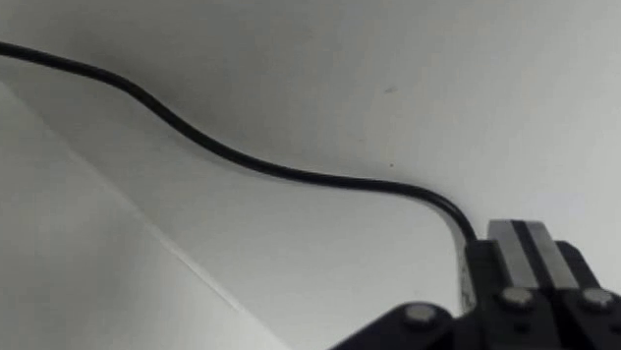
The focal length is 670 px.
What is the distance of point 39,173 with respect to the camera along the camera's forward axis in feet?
1.339

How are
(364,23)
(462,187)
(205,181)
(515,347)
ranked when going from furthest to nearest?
(205,181), (462,187), (364,23), (515,347)

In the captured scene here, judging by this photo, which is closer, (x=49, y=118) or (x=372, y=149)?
(x=372, y=149)

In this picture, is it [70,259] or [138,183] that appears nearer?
[70,259]

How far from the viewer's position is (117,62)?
0.393 meters

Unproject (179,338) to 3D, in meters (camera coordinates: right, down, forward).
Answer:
(-0.078, 0.099, 0.415)

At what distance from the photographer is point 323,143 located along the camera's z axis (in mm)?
387

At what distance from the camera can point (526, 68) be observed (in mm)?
337

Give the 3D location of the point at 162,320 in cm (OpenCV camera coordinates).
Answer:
(-8.7, 8.7, 41.1)

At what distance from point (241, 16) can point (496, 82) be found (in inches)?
5.47

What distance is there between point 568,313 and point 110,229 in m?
0.346

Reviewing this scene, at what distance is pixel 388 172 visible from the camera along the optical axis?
38.5 centimetres

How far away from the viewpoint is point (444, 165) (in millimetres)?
374

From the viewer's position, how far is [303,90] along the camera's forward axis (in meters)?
0.374

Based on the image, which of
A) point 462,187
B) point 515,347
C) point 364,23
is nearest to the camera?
point 515,347

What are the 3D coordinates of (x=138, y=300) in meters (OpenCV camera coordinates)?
(-0.100, 0.074, 0.408)

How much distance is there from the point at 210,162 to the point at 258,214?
43 millimetres

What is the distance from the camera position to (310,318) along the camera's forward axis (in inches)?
17.83

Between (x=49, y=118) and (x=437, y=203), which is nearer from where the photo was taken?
(x=437, y=203)

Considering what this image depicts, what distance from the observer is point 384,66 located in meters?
0.356

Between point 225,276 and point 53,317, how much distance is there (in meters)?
0.116

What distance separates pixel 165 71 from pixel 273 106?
0.063 metres

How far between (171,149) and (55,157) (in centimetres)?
6.9
